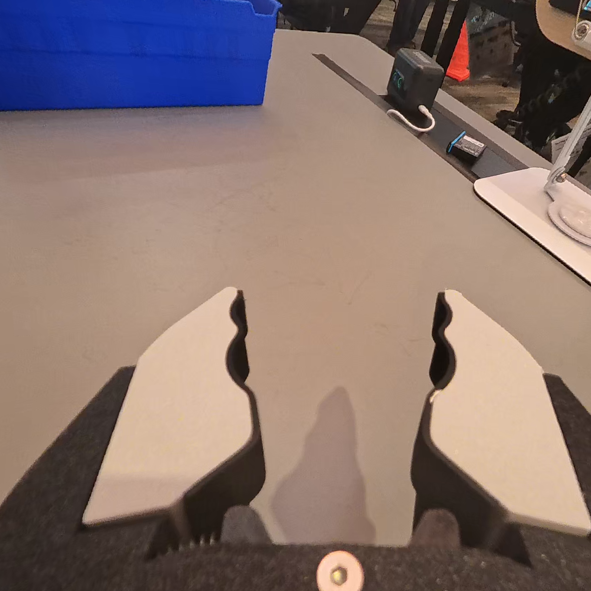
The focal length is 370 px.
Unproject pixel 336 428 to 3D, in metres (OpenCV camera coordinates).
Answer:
(0.025, 0.077, 0.208)

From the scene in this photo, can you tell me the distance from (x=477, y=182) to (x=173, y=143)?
33.1 centimetres

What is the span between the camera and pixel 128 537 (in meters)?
0.06

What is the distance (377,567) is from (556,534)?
0.099ft

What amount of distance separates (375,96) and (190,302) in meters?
0.47

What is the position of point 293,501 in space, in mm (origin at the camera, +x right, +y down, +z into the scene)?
(1, 103, 180)

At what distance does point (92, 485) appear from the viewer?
6.6cm

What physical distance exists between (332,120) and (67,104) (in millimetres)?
281

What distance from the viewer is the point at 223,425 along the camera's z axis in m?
0.08

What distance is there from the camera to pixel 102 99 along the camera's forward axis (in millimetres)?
415

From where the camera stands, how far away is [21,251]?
277 millimetres

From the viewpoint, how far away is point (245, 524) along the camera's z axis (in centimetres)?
5.7

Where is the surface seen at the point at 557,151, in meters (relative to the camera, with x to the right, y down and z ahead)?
(0.986, -0.532, 1.315)

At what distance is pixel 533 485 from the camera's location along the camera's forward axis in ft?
0.19

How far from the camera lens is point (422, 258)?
32.3 centimetres

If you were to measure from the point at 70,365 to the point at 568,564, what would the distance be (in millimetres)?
237

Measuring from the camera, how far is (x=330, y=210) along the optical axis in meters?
0.35

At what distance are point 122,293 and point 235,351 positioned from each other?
188 mm
